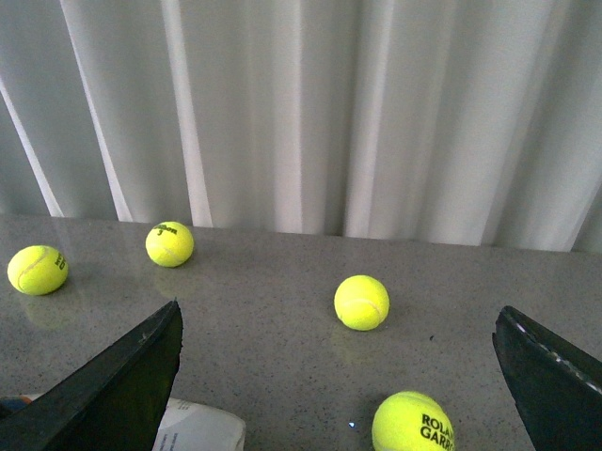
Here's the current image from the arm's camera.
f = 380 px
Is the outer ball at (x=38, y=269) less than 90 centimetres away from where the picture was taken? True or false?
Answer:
true
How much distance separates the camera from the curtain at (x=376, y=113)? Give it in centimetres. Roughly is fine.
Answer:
55
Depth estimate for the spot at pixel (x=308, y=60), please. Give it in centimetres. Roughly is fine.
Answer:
52
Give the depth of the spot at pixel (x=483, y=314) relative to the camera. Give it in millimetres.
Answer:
502
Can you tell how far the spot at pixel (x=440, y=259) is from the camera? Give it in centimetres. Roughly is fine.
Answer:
62
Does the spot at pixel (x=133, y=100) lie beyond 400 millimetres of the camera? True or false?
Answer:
true
